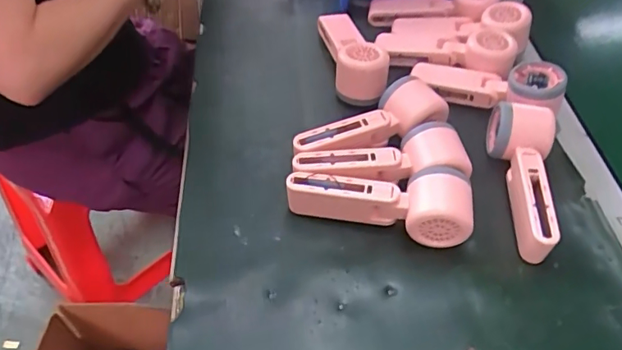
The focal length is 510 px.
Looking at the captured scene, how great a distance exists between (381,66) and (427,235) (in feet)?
0.662

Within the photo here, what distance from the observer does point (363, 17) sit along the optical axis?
69.4 centimetres

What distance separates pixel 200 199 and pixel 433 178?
22.2cm

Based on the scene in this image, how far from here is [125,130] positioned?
0.742 metres

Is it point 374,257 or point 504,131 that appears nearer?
point 374,257

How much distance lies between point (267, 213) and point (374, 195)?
10.9 cm

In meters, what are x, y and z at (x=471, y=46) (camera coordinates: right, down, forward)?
(0.187, -0.150, 0.589)

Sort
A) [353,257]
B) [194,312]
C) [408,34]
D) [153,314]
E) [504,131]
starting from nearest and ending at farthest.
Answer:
[194,312] → [353,257] → [504,131] → [408,34] → [153,314]

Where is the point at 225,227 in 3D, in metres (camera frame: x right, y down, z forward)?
(-0.082, 0.050, 0.485)

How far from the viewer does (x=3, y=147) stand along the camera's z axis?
0.716 m

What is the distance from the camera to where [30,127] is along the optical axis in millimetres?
700

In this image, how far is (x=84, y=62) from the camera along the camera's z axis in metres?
0.689

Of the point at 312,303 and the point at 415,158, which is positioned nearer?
the point at 312,303

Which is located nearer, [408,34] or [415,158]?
[415,158]

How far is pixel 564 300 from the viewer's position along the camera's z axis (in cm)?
43.4

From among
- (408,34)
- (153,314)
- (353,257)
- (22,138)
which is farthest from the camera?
(153,314)

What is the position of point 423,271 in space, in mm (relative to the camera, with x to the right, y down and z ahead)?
(101, 87, 454)

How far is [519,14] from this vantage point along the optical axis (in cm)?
60.5

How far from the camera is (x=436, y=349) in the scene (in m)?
0.407

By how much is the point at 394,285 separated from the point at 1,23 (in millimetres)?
475

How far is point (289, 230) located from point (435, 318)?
0.152 m

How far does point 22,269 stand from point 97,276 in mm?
308

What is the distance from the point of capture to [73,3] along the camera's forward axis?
0.577 meters
